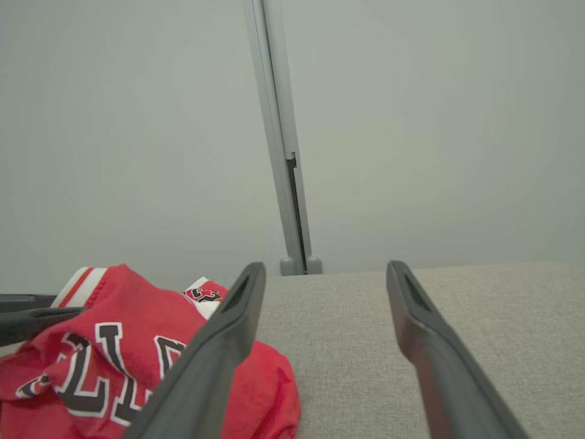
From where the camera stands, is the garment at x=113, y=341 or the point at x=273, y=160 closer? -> garment at x=113, y=341
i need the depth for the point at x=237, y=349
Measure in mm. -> 83
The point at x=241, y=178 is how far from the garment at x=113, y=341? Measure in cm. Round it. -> 56
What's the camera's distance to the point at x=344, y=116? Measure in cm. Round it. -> 63
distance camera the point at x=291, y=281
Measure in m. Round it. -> 0.44
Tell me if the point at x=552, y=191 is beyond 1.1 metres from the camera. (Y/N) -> N
